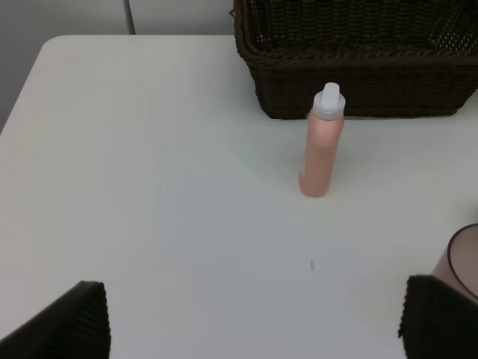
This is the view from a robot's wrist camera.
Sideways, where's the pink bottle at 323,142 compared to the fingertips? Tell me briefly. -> From here, 0.070 meters to the right.
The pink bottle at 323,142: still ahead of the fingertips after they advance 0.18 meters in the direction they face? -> Yep.
